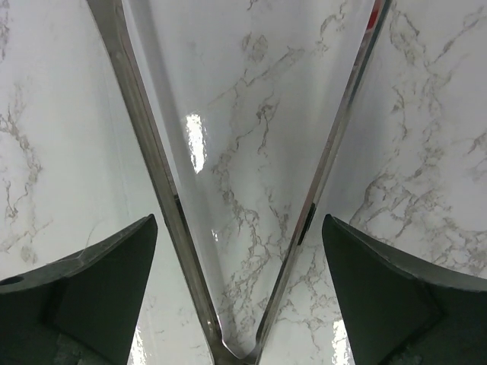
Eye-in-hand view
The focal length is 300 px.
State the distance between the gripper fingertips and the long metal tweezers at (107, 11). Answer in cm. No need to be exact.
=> 13
